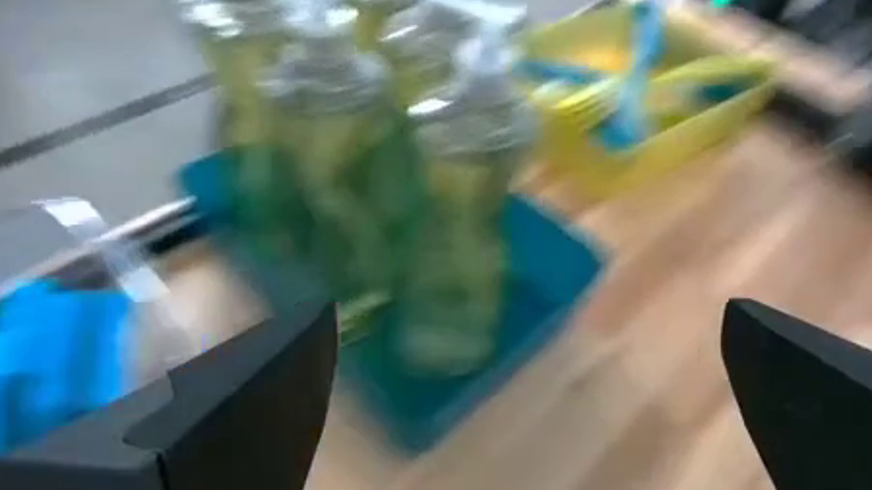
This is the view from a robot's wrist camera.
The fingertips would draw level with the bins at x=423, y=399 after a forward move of 25.1 centimetres.
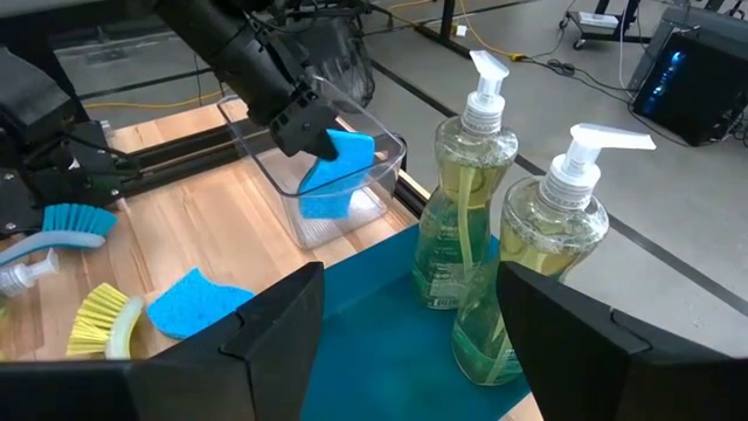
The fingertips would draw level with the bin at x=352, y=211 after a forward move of 32.4 centimetres.
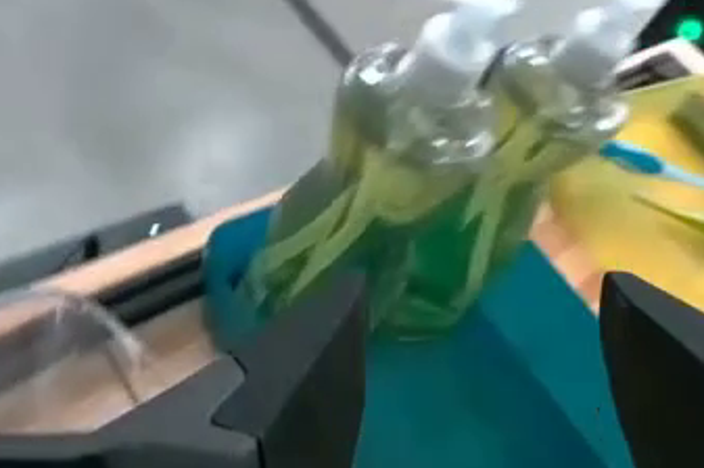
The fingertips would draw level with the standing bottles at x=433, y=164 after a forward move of 13.8 centimetres.
